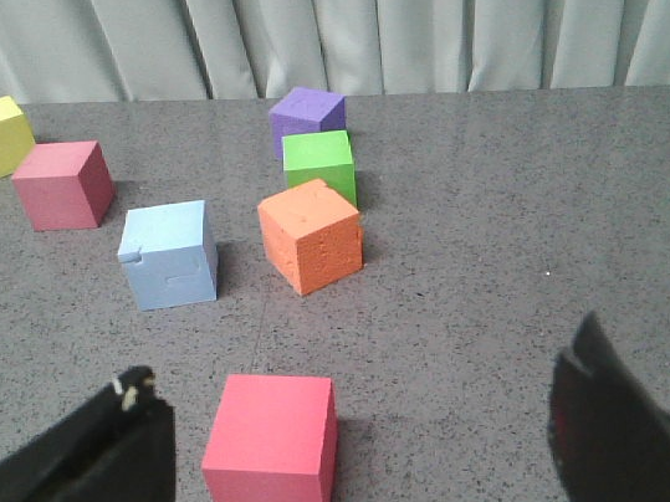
Relative to the camera, the surface at (x=317, y=275) sits at a depth of 493 millimetres.
The direct distance between the surface at (x=623, y=27) and the surface at (x=60, y=76) works out to 689 millimetres.
The surface at (x=420, y=257) and the surface at (x=525, y=254) sit about 88 millimetres from each other.
The range from the camera to the surface at (x=433, y=369) is 433 millimetres.
